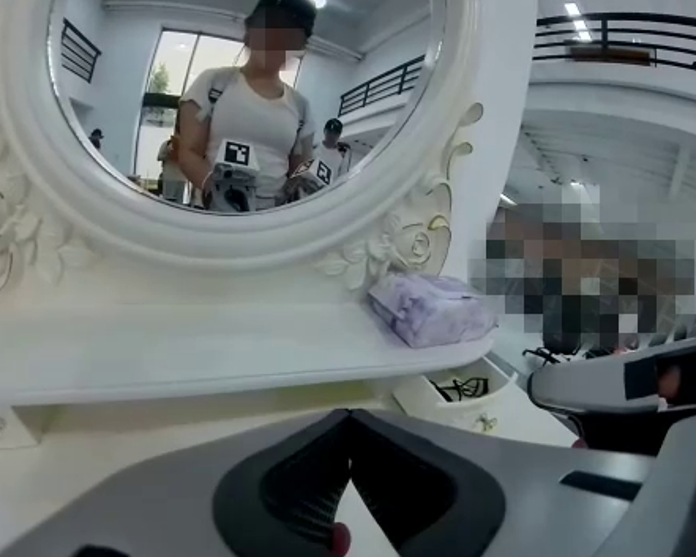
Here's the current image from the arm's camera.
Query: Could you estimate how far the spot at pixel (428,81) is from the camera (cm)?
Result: 25.2 centimetres
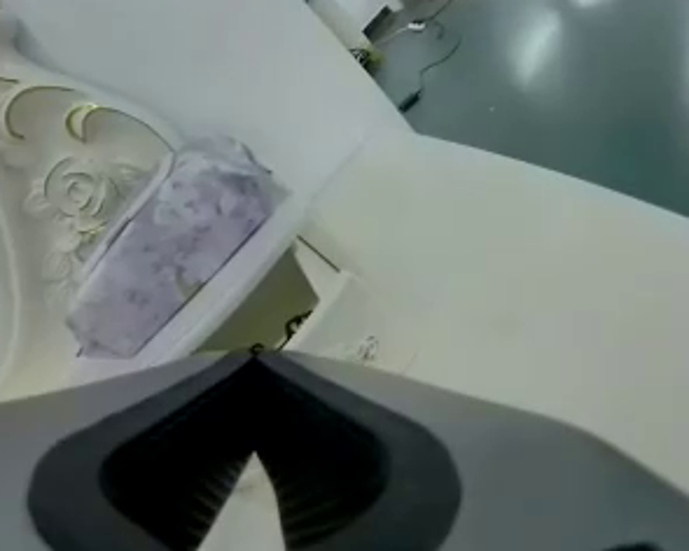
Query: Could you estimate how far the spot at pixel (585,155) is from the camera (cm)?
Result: 108.2 centimetres
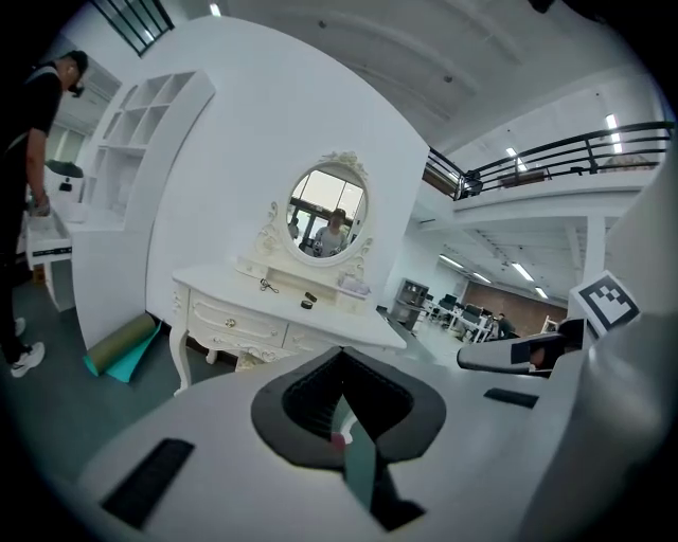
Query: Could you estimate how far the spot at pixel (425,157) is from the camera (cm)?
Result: 93.7 centimetres
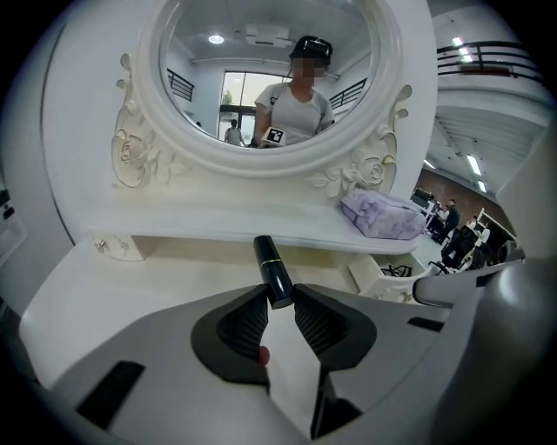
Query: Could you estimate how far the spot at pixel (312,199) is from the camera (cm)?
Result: 26.5 centimetres
